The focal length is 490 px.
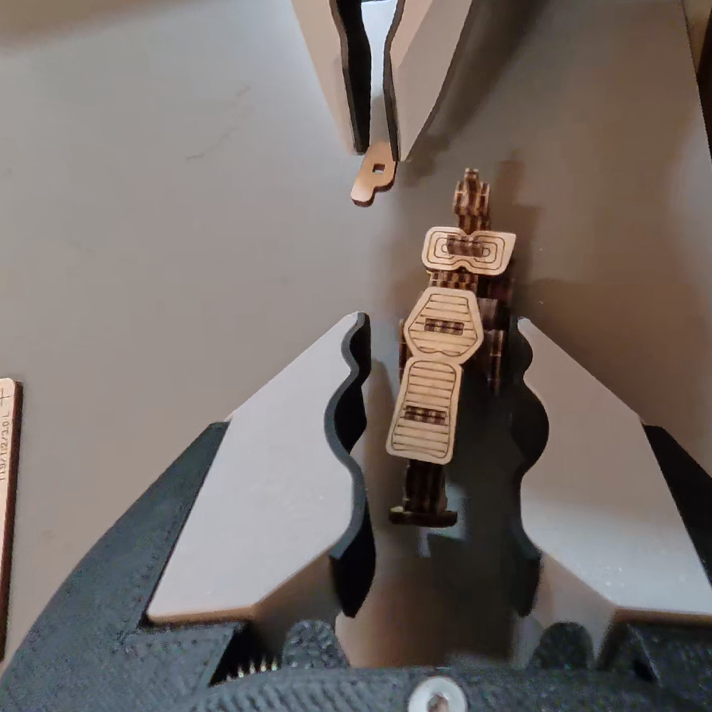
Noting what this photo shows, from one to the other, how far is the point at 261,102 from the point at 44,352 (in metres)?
0.119

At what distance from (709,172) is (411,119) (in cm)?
9.8

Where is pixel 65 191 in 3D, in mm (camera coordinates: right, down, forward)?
(-105, -62, 214)

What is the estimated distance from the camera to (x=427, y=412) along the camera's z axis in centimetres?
10.9

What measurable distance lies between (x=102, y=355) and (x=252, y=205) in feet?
0.239

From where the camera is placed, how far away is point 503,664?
0.125 meters

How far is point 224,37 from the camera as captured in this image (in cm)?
21.4

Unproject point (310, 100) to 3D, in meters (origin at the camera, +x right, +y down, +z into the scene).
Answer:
(-0.014, -0.095, 0.194)

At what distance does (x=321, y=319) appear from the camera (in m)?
0.169

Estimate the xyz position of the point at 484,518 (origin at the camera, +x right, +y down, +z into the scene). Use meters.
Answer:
(0.038, 0.047, 0.137)

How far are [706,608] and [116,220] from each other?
0.697 feet

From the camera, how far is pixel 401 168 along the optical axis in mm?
175

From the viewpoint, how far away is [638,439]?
0.082m

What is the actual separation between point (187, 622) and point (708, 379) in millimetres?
140

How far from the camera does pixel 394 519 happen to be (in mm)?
120

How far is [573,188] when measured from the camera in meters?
0.155

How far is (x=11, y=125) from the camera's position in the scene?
0.756 ft
